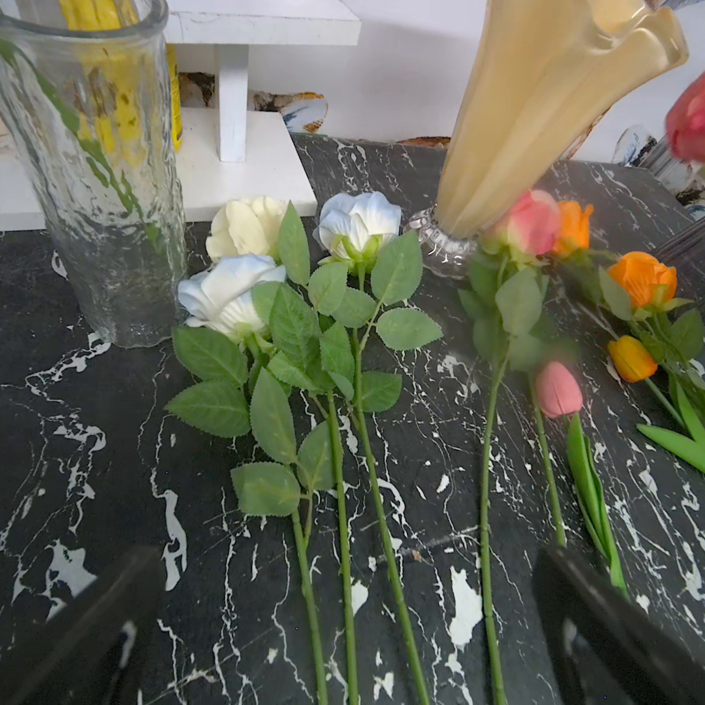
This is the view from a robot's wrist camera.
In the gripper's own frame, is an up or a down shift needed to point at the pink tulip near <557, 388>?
Down.
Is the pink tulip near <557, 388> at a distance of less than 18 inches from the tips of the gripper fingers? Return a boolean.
true
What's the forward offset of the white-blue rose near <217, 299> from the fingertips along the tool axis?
Approximately 19.8 centimeters.
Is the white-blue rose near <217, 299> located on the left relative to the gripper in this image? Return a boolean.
true
